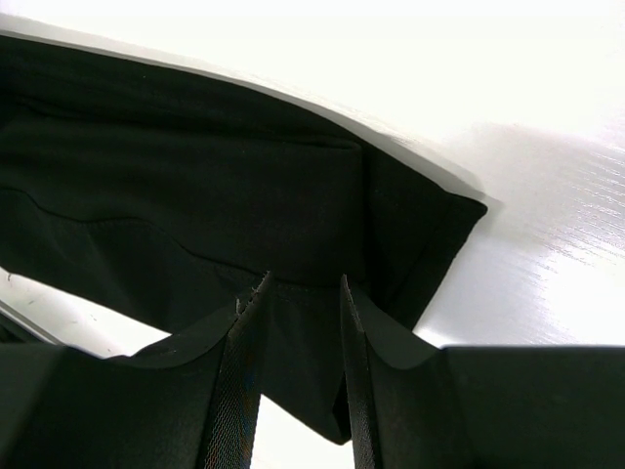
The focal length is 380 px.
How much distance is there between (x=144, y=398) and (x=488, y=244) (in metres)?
0.142

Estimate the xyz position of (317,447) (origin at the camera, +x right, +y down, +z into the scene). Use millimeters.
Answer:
(-3, 159, 282)

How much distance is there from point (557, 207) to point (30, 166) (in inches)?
11.17

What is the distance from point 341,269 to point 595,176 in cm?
10.0

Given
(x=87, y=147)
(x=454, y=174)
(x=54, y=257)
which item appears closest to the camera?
(x=454, y=174)

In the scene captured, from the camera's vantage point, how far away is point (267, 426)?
0.300 meters

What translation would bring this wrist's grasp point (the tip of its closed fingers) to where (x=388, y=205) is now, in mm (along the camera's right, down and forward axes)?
(33, -30, 5)

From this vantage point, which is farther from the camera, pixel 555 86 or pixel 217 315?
pixel 555 86

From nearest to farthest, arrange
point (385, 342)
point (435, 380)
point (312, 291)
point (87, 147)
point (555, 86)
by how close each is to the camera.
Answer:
point (435, 380) < point (385, 342) < point (555, 86) < point (312, 291) < point (87, 147)

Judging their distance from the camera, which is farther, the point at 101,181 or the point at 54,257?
the point at 54,257

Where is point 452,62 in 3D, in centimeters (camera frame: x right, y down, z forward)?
(4.6, -5.9, 13.2)

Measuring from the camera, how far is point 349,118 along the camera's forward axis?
0.519 ft

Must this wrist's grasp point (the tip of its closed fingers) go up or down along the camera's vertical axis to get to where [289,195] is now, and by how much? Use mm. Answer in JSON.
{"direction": "up", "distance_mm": 34}

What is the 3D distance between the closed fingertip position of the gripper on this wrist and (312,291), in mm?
30

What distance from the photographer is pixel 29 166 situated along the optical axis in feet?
0.768

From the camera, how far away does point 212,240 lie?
192 millimetres

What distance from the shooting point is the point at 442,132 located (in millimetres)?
144

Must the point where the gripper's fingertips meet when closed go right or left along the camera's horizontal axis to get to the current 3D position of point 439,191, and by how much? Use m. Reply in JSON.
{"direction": "right", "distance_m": 0.052}

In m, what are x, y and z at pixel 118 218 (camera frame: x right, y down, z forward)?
(-0.116, -0.008, 0.219)

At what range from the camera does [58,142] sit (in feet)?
0.722

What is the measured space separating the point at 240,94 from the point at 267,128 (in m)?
0.020

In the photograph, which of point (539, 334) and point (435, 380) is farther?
point (539, 334)

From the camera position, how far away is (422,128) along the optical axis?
0.147 metres

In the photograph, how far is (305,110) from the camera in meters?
0.159

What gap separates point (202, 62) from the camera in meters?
0.177

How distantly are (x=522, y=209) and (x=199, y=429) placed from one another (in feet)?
0.432

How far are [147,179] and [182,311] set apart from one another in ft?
0.279
